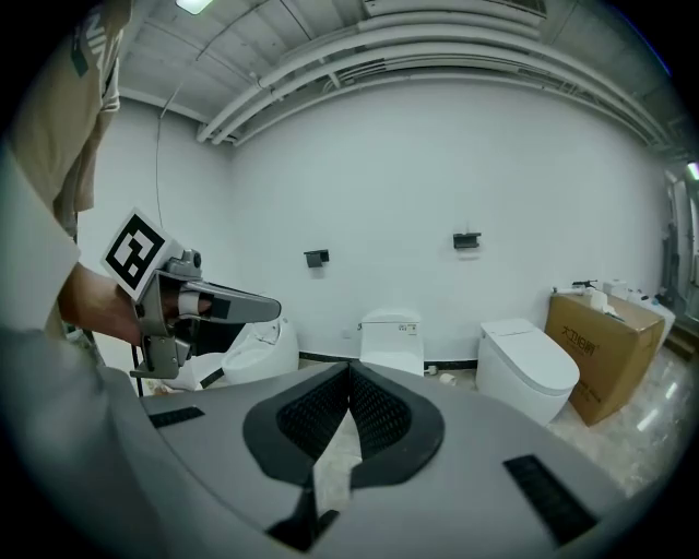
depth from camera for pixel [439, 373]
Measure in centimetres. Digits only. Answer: 117.8
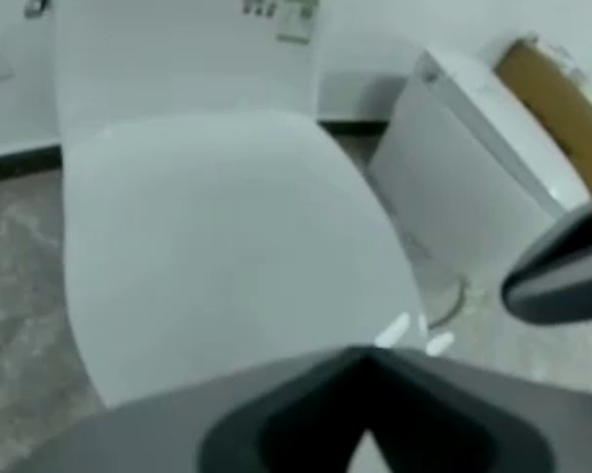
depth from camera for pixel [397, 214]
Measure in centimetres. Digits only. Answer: 102.1
